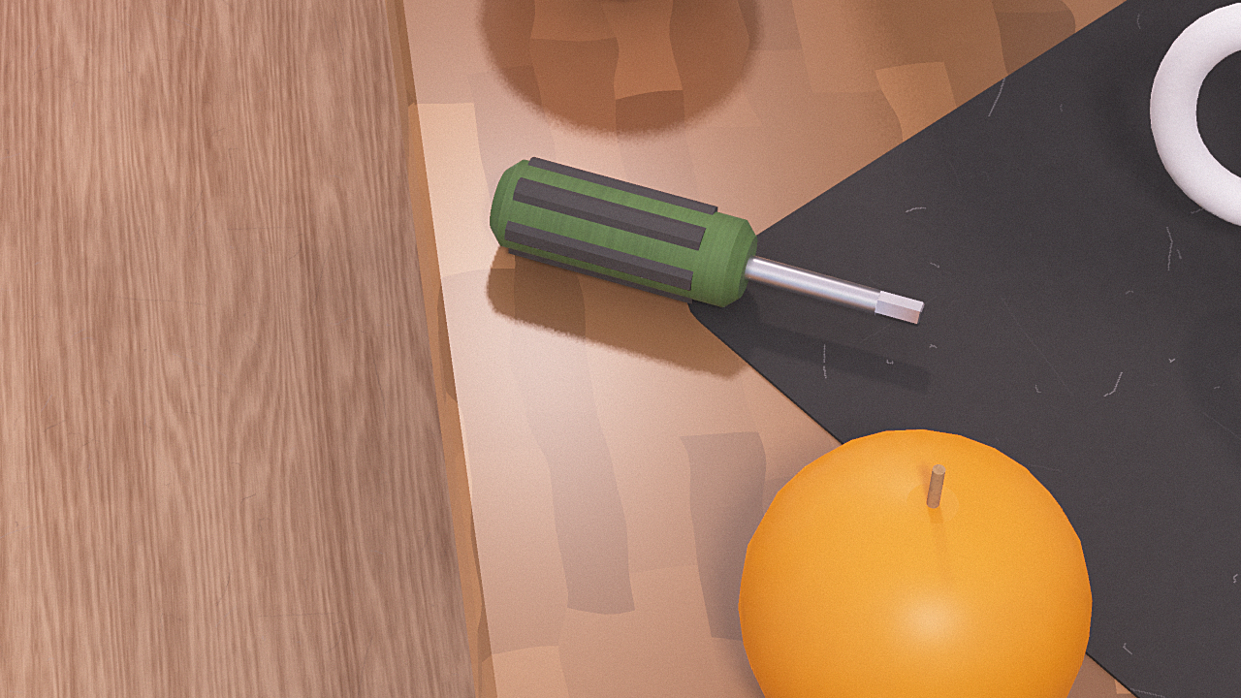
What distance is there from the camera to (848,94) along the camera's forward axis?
0.811 metres

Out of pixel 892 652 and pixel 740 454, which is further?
pixel 740 454

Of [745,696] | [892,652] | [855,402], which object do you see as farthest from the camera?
[855,402]

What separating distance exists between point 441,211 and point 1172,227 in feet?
0.551

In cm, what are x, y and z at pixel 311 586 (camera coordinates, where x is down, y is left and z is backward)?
(10.6, 13.8, -152.4)

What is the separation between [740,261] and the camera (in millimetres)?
749

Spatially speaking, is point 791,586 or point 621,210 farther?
point 621,210

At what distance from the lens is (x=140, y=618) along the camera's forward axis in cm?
150.8

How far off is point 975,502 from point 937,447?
0.055 feet

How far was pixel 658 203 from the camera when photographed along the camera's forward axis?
75.5cm

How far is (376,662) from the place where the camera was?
149.8cm

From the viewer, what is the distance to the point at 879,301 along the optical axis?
0.748 meters

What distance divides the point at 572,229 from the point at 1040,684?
0.165 meters

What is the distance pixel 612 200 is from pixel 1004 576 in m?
0.154

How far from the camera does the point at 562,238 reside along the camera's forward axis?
755mm

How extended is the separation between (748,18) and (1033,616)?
9.00 inches

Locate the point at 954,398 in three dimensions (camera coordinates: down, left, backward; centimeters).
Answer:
(1.1, -7.3, -74.8)

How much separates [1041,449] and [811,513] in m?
0.103

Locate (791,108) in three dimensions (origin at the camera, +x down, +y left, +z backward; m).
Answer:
(-0.057, -0.040, -0.807)

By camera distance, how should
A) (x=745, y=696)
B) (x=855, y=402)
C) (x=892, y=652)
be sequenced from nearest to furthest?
(x=892, y=652) < (x=745, y=696) < (x=855, y=402)

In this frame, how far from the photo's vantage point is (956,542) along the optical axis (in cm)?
64.3

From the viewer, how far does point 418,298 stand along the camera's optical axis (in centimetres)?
164.0
